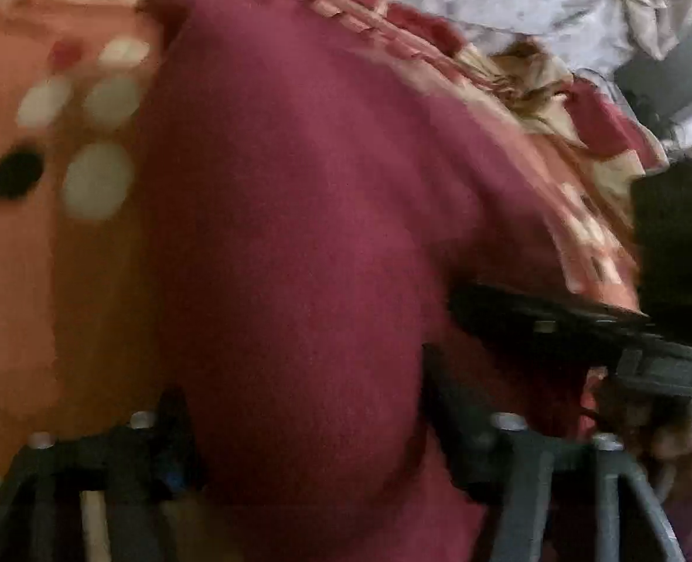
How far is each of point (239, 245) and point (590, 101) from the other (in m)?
0.624

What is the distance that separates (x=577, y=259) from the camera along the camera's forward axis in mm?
312

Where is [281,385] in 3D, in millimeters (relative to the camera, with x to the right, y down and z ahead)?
(-15, 25, 82)

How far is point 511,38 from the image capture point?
16.26 inches

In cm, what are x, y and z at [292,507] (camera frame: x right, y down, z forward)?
(-1.3, 5.7, 7.7)

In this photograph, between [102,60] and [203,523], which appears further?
[102,60]

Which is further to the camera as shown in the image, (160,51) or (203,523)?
(160,51)

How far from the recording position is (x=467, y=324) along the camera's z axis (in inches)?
5.36

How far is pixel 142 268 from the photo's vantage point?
0.118 metres

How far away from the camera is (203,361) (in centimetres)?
8.9

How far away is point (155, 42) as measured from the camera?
0.169 meters

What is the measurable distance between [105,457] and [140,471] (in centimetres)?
1.1

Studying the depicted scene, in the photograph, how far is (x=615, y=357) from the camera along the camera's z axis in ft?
0.331

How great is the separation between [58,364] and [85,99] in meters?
0.128

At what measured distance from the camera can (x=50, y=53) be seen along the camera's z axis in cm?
12.5

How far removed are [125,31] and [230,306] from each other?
217mm

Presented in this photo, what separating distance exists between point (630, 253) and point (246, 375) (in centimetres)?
52.2

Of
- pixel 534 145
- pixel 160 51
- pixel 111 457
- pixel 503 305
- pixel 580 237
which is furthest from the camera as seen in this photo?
pixel 534 145

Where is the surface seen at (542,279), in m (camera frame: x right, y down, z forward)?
(0.090, 0.000, 0.148)

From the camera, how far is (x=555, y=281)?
0.485 ft

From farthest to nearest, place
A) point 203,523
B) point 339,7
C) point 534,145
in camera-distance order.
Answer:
point 534,145 → point 339,7 → point 203,523

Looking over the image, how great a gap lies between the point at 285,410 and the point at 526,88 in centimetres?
55.4
